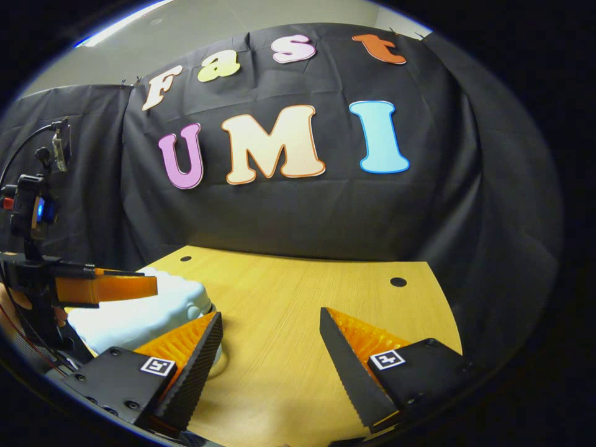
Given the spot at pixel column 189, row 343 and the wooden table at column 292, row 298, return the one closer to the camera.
the spot at pixel column 189, row 343
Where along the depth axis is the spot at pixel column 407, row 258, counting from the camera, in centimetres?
roughly 69.8 centimetres
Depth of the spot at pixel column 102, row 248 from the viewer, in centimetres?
roughly 69.3 centimetres
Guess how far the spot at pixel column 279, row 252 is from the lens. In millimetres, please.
roughly 791 millimetres
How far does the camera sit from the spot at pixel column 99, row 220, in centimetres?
roughly 67.7 centimetres
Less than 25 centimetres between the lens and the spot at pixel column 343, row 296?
no
